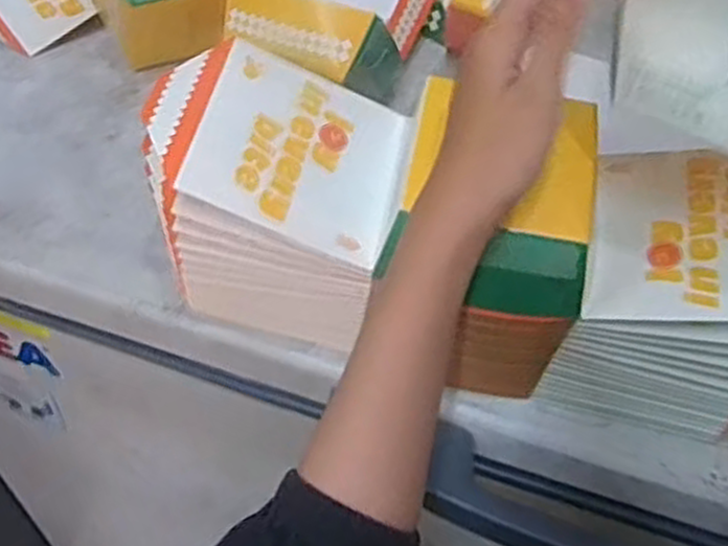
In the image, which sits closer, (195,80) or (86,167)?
(195,80)

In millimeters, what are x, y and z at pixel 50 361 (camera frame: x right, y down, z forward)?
(-236, 66, 613)

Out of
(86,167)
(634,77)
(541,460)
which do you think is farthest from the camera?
(86,167)

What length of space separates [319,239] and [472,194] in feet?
0.354

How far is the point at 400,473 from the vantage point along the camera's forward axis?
0.345 meters

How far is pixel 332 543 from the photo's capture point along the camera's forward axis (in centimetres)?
32.3

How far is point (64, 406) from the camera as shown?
0.687 meters

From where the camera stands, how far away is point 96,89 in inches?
24.46

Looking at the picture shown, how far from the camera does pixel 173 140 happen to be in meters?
0.408

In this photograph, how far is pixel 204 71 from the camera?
434 millimetres

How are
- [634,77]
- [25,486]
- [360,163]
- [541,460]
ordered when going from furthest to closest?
[25,486], [541,460], [360,163], [634,77]

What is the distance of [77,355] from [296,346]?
18.9 centimetres

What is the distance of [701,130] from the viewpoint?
1.162ft

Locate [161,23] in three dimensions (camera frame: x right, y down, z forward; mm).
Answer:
(-141, -173, 563)

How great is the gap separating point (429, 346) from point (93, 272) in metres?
0.263

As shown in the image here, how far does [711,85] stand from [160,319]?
34.3 centimetres

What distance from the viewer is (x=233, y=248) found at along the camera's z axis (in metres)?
0.434

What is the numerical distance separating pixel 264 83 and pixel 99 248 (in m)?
0.171

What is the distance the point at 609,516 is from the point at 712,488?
63 mm

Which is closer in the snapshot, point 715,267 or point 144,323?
point 715,267

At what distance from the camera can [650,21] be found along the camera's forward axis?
346 millimetres

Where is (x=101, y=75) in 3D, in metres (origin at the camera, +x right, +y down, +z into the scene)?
(-0.203, -0.153, 0.628)

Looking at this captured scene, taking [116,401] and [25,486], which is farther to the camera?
[25,486]
